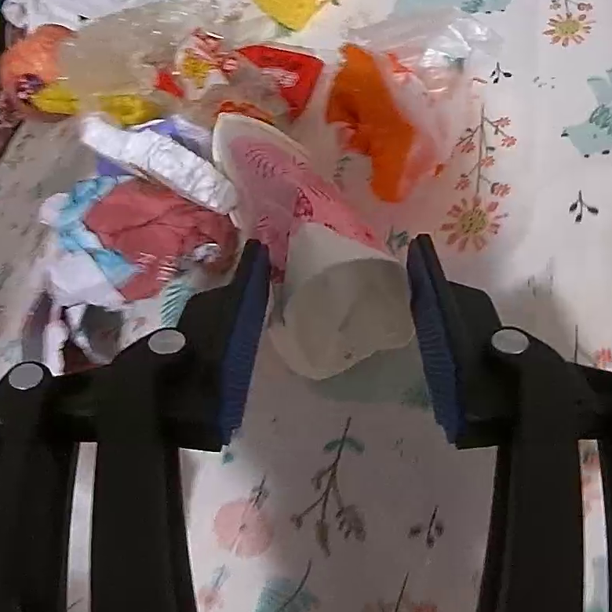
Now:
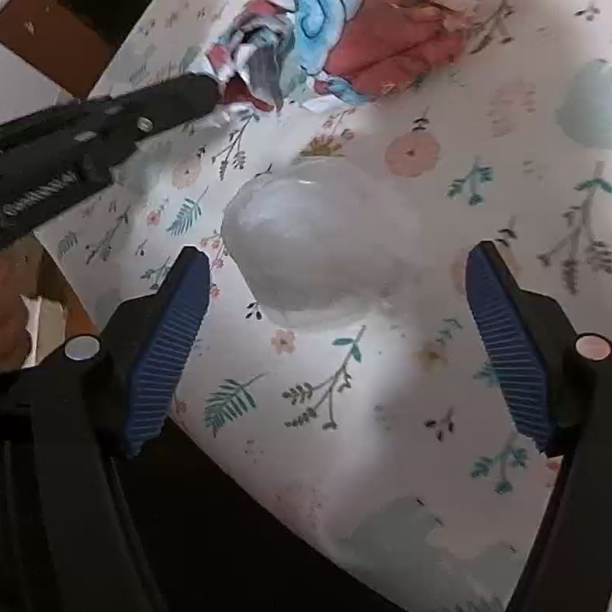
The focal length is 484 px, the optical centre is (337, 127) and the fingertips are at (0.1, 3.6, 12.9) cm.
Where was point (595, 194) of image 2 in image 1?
[343, 454]
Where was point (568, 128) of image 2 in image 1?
[314, 379]
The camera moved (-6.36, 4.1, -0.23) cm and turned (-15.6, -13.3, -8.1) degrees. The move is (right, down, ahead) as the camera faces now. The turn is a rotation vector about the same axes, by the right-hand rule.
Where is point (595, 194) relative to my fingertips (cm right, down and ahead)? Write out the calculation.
Same point in image 1: (343, 454)
Lens distortion: too large to triangulate
Estimated depth: about 14.1 cm
Right of the camera: about 8.4 cm
Down from the camera: about 2.2 cm
Offset = (right, down, depth) - fingertips = (8.4, 2.2, 14.1) - (0.1, 3.6, 12.9) = (8.3, -1.4, 1.2) cm
Would closing now pinch that exact spot? no
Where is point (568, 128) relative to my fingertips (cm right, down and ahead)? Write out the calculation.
Same point in image 1: (314, 379)
Lens distortion: too large to triangulate
Estimated depth: about 15.8 cm
Right of the camera: about 8.2 cm
Down from the camera: about 0.0 cm
Offset = (right, down, depth) - fingertips = (8.2, 0.0, 15.8) - (0.1, 3.6, 12.9) = (8.1, -3.6, 2.9) cm
Would closing now pinch that exact spot? no
